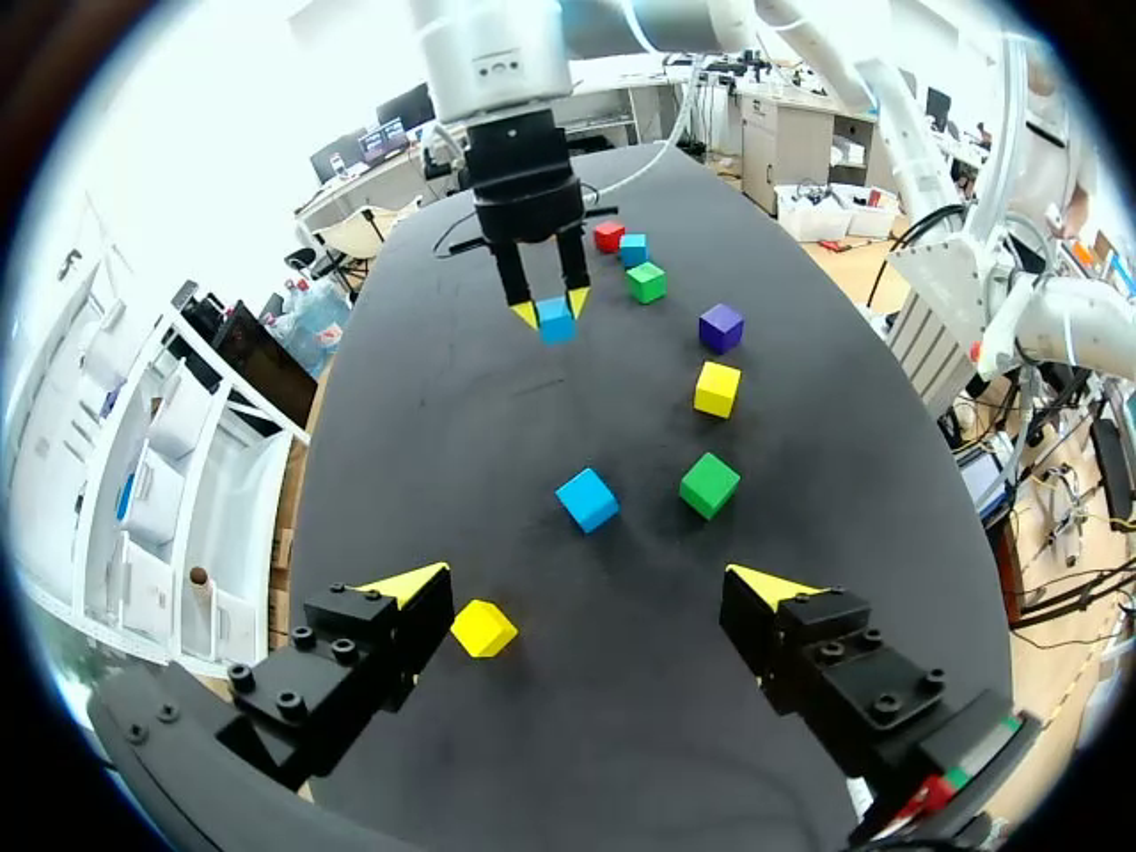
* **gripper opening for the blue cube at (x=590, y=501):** 3 cm
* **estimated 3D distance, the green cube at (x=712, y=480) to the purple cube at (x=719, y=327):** 15 cm
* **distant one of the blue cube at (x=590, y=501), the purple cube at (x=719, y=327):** the purple cube
